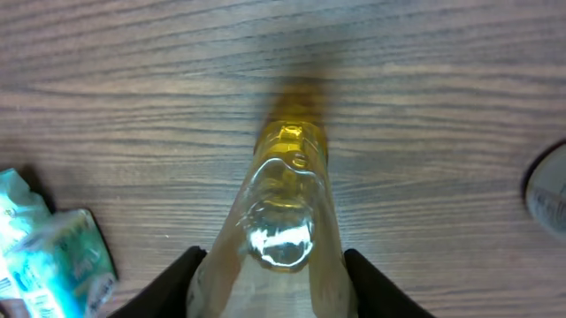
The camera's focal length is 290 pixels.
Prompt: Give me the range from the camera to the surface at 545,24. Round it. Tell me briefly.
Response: I'd estimate 15 cm.

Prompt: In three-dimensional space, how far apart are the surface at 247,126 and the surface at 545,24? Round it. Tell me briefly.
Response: Straight line: 17 cm.

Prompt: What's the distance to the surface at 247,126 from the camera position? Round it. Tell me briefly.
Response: 18 cm, roughly.

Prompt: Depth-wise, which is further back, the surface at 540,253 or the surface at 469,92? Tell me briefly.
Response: The surface at 540,253 is further away.

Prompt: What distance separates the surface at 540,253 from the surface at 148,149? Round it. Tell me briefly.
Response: About 28 cm.

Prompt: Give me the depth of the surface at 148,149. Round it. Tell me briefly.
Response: Estimated at 19 cm.

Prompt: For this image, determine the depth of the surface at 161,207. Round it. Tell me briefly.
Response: Depth: 21 cm.

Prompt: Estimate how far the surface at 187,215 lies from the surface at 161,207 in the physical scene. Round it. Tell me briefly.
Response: Best guess: 2 cm.

